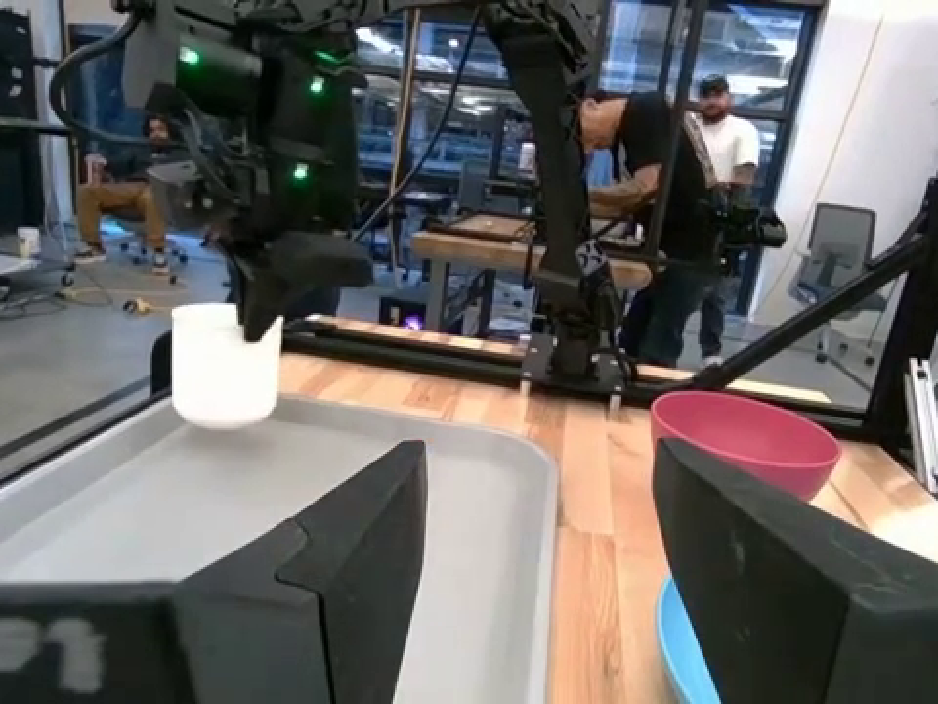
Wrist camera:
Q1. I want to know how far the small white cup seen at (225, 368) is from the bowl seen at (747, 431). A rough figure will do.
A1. The distance from the small white cup seen at (225, 368) to the bowl seen at (747, 431) is 46 cm.

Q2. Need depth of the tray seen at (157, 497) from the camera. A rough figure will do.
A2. The camera sees the tray seen at (157, 497) at a depth of 45 cm.

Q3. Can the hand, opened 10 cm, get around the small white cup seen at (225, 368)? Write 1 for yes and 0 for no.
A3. 1

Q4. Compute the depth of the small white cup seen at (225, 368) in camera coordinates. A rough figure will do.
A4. Measured from the camera, the small white cup seen at (225, 368) is 50 cm away.

